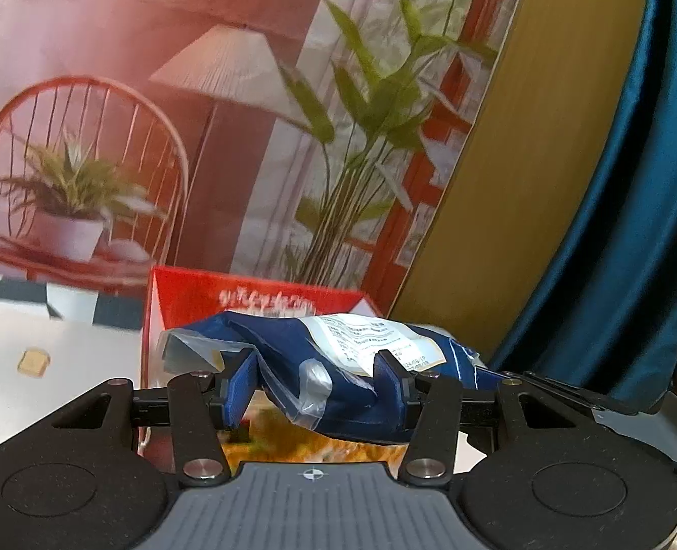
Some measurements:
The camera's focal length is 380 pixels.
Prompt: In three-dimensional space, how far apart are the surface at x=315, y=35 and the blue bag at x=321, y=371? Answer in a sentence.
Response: They're about 22.9 inches apart.

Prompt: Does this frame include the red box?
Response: yes

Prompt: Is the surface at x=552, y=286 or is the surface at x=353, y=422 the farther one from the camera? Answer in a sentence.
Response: I think the surface at x=552, y=286.

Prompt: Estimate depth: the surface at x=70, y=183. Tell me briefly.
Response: Around 20.3 inches.

